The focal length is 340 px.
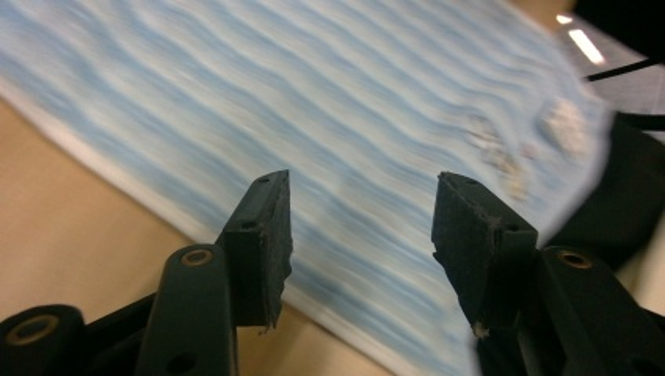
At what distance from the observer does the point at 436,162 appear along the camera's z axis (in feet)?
0.702

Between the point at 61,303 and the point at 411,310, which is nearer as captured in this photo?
the point at 61,303

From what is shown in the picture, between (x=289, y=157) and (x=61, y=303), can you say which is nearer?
(x=61, y=303)

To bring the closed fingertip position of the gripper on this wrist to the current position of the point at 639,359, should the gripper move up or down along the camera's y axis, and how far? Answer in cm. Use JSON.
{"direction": "down", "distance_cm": 1.9}

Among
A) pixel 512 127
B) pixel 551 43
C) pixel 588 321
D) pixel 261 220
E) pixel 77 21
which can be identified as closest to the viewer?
pixel 588 321

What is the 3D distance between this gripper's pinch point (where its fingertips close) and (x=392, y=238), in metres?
0.086

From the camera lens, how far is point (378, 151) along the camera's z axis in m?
0.205

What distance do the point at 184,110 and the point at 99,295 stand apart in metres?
0.098

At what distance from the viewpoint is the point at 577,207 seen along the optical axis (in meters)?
0.236

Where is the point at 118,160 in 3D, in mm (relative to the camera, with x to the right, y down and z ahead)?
(-105, -13, 166)

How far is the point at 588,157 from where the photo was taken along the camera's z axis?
249mm

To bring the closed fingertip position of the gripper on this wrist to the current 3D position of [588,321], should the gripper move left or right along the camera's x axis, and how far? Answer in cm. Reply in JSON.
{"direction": "right", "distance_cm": 3.2}

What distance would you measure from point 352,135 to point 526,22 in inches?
7.71

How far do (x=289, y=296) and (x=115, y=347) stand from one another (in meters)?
0.110

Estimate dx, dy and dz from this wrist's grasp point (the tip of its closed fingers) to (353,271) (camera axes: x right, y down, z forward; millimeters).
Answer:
(1, 38, 68)

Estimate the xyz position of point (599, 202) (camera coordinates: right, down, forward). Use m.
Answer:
(0.194, 0.011, 0.243)

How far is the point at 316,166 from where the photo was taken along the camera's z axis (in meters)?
0.193

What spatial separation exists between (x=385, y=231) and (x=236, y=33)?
0.146 meters

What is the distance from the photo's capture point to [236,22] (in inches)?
8.01

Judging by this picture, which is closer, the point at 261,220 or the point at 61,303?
the point at 261,220

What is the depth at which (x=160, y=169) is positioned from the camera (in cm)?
16.9

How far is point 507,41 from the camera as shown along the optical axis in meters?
0.264

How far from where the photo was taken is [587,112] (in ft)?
0.876

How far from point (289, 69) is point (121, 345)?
0.176 meters

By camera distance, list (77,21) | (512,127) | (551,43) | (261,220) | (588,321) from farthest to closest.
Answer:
(551,43), (512,127), (77,21), (261,220), (588,321)

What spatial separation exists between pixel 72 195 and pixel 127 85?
6.2 centimetres

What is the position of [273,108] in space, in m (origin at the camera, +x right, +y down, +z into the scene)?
(-0.033, -0.045, 0.196)
